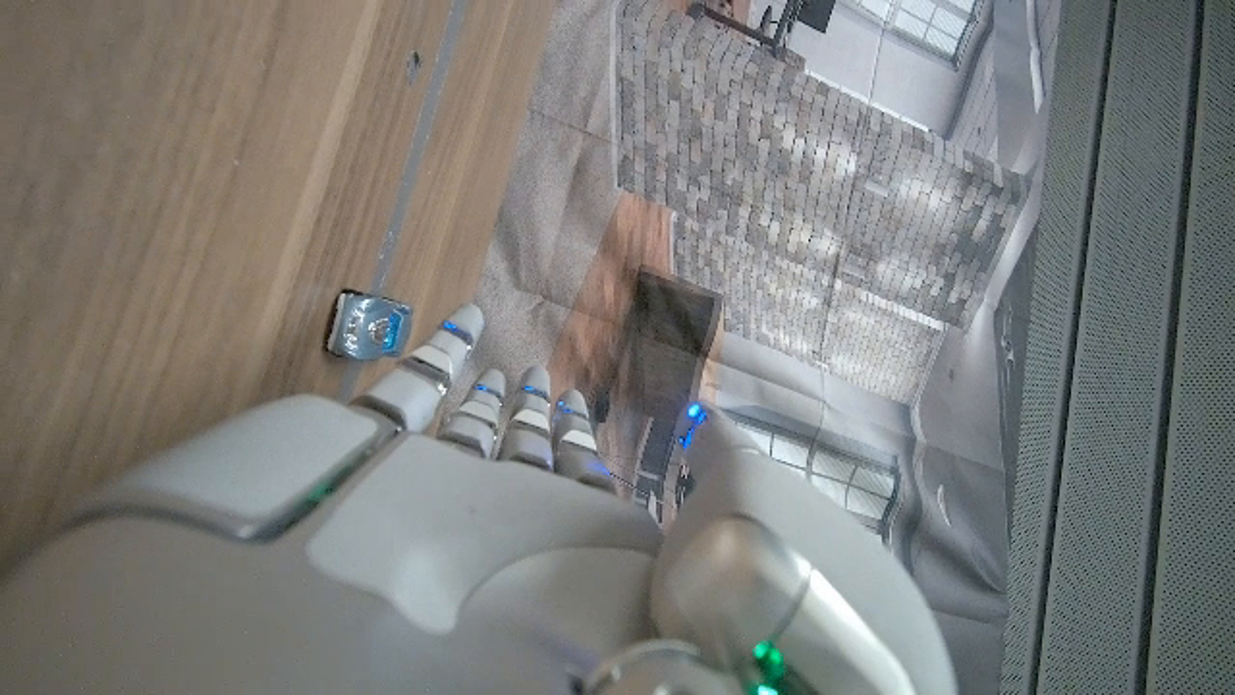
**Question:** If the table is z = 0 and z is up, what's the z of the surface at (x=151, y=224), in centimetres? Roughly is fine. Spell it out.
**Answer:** zero centimetres

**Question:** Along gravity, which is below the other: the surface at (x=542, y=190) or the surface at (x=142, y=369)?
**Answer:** the surface at (x=142, y=369)

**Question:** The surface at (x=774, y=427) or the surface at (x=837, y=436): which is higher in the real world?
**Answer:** the surface at (x=837, y=436)

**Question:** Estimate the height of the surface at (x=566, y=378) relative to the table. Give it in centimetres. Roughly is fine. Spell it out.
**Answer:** thirteen centimetres

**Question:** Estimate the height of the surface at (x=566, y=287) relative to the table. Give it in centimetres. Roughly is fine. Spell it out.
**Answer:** ten centimetres

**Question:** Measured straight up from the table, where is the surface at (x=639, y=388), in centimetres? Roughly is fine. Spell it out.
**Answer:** twenty-two centimetres

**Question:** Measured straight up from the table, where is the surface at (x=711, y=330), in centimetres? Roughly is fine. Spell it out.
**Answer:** thirty centimetres

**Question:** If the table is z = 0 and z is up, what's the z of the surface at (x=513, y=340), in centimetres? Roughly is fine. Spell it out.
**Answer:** five centimetres

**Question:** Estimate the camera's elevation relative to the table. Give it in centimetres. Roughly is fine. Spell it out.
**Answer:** eleven centimetres

